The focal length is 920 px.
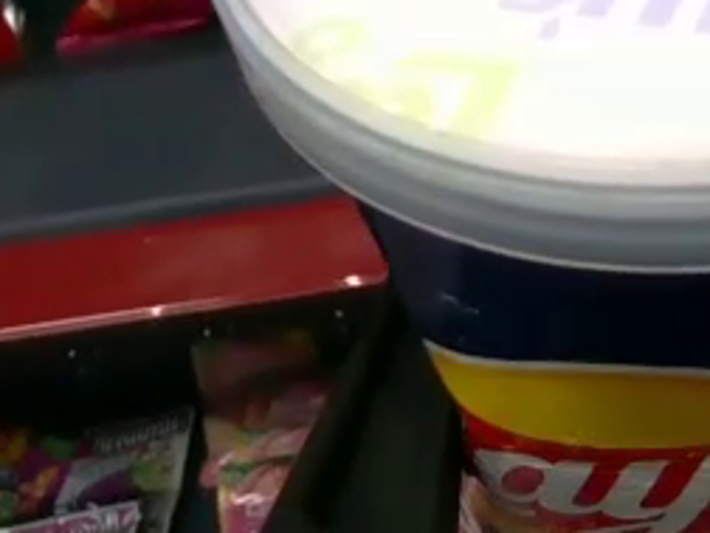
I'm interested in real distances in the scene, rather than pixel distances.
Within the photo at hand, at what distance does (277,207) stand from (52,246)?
9.4 cm

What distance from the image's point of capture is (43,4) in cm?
58.5

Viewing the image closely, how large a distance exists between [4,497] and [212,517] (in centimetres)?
18.8

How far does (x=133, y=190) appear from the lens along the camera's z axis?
412 mm

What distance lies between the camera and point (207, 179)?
408 mm

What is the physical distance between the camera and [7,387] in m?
0.93

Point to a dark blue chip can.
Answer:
(649, 190)

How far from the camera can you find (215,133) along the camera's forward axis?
1.448 ft

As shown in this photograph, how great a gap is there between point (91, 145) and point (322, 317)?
432mm

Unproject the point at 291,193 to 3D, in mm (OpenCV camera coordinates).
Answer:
(-23, -29, 387)

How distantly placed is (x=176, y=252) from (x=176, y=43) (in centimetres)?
18.5

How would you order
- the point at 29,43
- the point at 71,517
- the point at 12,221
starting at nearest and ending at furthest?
the point at 12,221
the point at 29,43
the point at 71,517

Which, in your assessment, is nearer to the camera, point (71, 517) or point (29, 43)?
point (29, 43)

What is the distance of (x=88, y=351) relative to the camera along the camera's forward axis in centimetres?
92.4

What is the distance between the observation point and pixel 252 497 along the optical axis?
0.74 metres

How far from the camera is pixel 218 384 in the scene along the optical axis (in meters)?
0.87

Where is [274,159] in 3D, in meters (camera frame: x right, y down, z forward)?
(-0.032, -0.046, 0.409)
